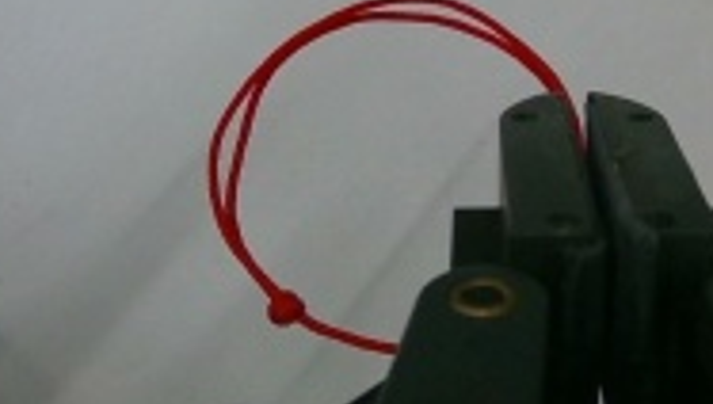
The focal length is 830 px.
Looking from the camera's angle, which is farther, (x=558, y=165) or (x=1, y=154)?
(x=1, y=154)

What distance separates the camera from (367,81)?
195mm

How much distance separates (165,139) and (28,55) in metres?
0.047

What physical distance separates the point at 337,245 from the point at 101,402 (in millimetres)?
55

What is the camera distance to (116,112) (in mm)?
207

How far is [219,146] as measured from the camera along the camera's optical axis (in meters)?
0.196

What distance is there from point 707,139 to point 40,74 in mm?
161

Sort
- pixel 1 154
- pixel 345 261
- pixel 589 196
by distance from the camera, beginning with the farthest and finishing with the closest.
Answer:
pixel 1 154, pixel 345 261, pixel 589 196

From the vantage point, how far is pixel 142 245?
0.192 m

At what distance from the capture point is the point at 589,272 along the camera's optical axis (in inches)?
3.01

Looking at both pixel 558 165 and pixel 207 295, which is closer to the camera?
pixel 558 165

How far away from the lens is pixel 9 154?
0.687 ft

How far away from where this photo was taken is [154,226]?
0.194m

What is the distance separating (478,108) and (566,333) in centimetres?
11.4

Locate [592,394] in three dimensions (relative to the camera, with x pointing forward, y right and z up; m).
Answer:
(0.081, 0.023, -0.019)

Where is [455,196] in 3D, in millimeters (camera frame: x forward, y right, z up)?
(180, 22, 1)

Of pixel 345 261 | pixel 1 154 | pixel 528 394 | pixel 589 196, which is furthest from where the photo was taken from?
pixel 1 154

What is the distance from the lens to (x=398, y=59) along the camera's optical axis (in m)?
0.196

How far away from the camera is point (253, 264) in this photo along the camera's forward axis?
0.184 meters

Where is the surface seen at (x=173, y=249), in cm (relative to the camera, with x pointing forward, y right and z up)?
(19.1, -3.8, -1.0)

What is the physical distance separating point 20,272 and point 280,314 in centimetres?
6.0

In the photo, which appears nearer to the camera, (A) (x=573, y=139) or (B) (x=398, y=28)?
(A) (x=573, y=139)

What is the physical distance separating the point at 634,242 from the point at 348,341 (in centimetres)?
10.5
